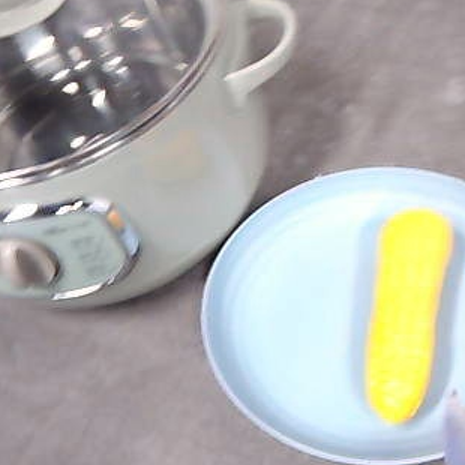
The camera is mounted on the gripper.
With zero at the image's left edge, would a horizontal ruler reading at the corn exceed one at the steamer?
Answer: yes
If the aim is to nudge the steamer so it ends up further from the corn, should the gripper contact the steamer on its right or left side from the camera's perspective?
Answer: right
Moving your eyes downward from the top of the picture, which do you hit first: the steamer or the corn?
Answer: the steamer
